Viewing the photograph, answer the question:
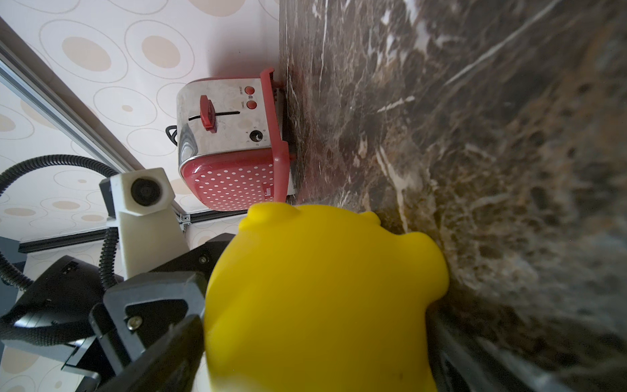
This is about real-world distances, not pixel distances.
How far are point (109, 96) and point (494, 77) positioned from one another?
0.623 m

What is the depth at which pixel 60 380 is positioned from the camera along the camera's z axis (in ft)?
2.272

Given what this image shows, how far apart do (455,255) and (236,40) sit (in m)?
0.489

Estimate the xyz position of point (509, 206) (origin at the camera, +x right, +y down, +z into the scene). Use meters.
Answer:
(0.057, 0.003, 0.065)

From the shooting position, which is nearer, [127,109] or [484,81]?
[484,81]

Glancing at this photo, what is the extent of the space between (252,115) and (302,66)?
0.141 metres

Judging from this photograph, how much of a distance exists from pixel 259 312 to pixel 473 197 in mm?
82

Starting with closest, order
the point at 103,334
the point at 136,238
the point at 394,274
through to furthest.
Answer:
the point at 394,274
the point at 103,334
the point at 136,238

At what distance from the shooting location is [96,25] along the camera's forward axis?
0.355m

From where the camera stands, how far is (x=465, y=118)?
0.075 m

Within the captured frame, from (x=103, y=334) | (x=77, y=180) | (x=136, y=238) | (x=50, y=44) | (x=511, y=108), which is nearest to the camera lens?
(x=511, y=108)

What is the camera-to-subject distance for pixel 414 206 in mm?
106

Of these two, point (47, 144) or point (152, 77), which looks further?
point (47, 144)

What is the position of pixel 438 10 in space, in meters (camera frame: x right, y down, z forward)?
(0.044, -0.061, 0.078)

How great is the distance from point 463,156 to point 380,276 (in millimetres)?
49

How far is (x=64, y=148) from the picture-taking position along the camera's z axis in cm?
52.2

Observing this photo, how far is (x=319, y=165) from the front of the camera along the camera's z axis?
10.18 inches

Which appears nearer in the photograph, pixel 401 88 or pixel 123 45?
pixel 401 88

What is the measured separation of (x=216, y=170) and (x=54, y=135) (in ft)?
1.419

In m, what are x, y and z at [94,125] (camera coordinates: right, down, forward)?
(-0.479, -0.144, 0.495)

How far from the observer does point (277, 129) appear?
363 mm

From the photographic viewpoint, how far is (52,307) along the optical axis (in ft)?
0.582

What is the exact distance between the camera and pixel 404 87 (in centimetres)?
10.1
